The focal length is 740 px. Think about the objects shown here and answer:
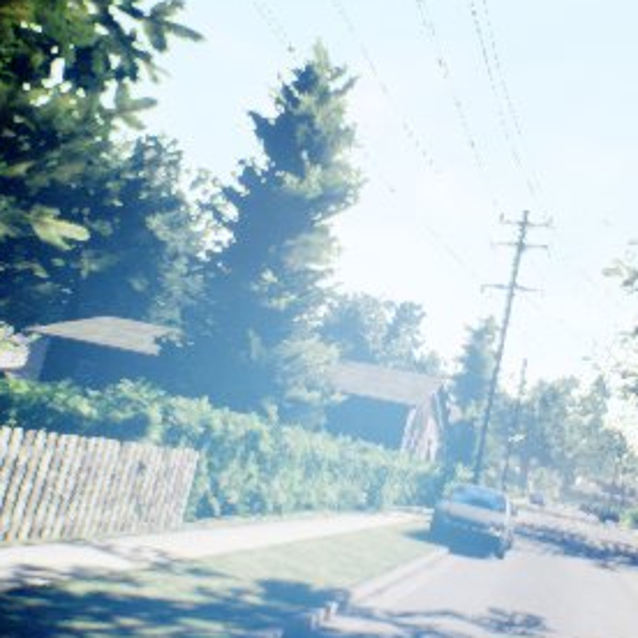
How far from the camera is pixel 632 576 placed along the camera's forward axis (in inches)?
801

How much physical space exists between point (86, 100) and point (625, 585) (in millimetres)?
17033

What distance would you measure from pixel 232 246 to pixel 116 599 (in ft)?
88.6

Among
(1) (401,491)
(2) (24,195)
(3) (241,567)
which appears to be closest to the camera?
(2) (24,195)

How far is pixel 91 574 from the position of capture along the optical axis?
7733 mm

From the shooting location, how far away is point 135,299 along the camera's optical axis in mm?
62040

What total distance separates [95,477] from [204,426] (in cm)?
368

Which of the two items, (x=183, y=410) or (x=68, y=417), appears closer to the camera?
(x=68, y=417)

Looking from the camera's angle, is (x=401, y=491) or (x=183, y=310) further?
(x=183, y=310)

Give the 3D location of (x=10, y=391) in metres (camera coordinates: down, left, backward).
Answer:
(1.07, 4.45, -11.60)

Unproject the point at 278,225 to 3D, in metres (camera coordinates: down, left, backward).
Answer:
(-4.40, 1.71, -35.30)

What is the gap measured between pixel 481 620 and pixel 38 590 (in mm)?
5804

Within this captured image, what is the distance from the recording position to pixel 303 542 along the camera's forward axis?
13.2 meters

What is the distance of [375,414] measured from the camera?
118 ft

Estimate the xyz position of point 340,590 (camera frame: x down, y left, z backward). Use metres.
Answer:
(3.40, -0.32, -9.32)

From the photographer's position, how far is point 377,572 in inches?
448

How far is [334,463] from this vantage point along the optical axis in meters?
21.1

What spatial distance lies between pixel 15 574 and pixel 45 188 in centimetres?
353

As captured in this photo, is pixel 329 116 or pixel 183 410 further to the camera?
pixel 329 116

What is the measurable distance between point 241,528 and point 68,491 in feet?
14.8

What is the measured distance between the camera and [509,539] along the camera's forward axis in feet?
64.0

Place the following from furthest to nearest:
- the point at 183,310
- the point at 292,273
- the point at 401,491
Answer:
the point at 183,310
the point at 292,273
the point at 401,491

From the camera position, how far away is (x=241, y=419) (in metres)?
14.6
